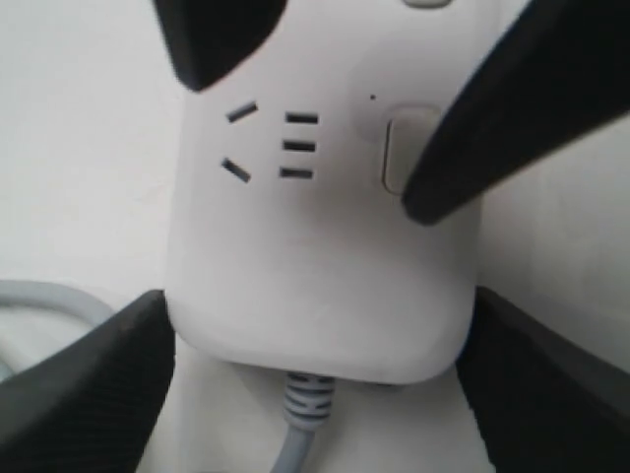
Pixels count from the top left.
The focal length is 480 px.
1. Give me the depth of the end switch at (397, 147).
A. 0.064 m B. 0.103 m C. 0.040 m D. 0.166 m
B
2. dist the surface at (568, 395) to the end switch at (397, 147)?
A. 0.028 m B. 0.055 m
B
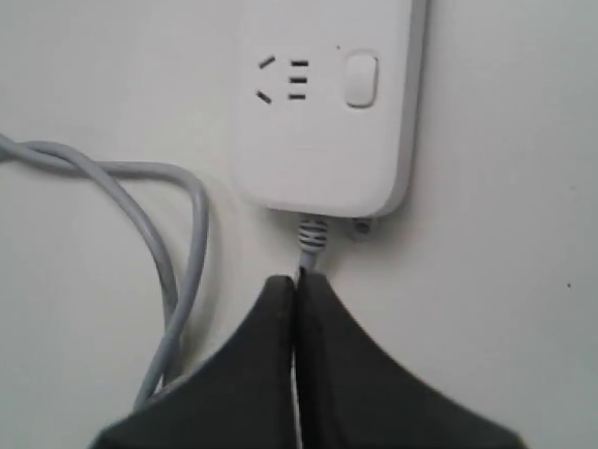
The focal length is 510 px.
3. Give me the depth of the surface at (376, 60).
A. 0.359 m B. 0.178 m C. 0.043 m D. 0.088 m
B
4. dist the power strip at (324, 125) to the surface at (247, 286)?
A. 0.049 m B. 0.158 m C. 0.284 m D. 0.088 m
D
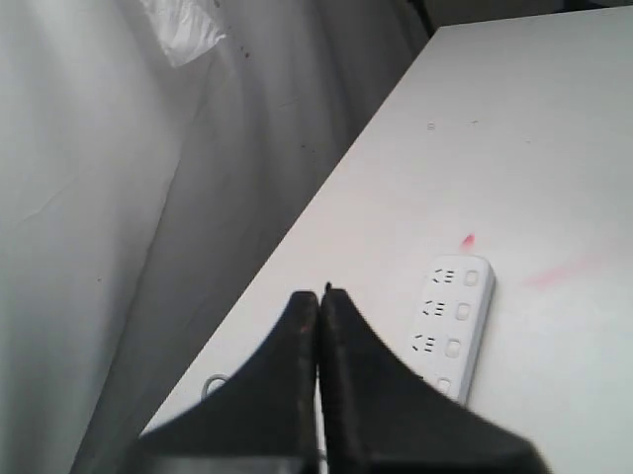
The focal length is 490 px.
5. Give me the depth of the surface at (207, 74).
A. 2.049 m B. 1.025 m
B
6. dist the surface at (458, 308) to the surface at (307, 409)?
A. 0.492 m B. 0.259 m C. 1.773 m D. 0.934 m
A
